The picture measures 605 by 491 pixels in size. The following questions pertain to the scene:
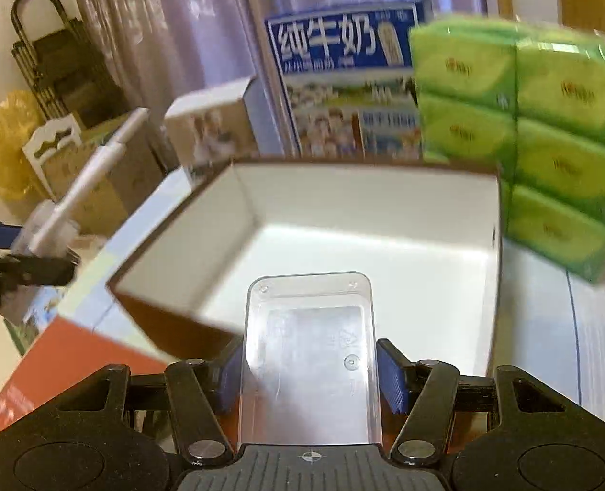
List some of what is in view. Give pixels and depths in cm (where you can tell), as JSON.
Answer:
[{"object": "clear plastic tray", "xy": [309, 350]}, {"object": "bench", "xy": [551, 336], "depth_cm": 29.0}]

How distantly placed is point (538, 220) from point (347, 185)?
231 mm

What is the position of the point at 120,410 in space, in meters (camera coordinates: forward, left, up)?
(0.064, 0.040, -0.035)

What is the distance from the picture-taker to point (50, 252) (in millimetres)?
183

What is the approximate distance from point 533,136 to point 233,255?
0.41m

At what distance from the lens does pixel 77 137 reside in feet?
4.44

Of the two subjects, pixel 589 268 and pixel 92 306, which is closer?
pixel 589 268

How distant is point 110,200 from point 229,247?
2.962ft

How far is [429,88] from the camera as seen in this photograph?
0.37m

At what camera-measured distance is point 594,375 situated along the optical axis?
24.1cm

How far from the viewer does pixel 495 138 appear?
33.7 cm

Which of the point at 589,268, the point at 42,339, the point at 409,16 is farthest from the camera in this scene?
the point at 42,339

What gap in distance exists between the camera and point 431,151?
0.43 metres

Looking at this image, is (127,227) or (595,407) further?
(127,227)

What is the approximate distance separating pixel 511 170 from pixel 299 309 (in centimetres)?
32.1

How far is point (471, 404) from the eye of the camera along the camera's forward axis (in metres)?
0.08

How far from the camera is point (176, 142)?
0.52 meters

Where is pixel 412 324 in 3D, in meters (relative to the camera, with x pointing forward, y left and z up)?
(0.349, -0.113, -0.081)
